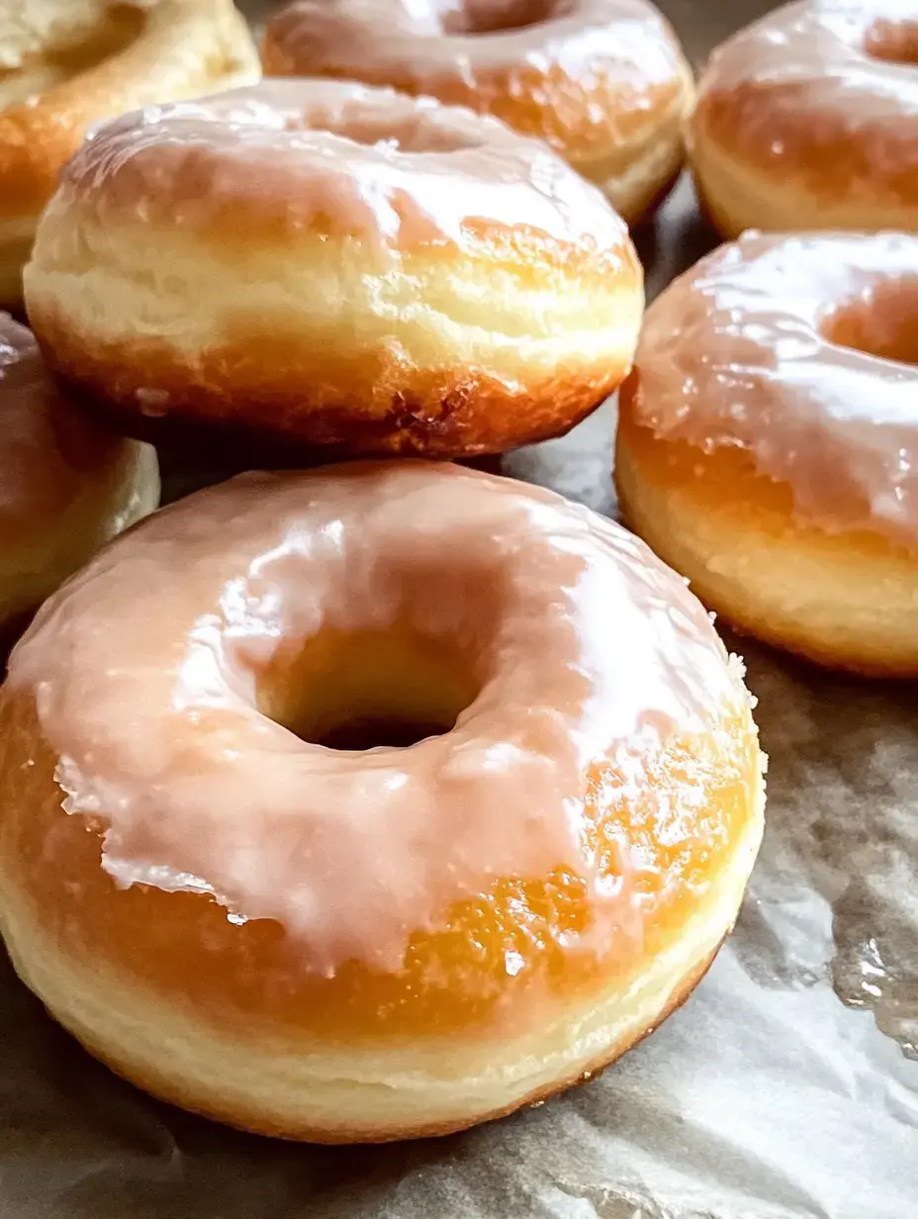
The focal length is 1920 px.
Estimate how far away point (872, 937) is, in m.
0.287
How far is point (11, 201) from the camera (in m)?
0.355
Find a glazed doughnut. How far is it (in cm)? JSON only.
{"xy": [333, 276], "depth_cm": 26.8}
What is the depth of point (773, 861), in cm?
29.9
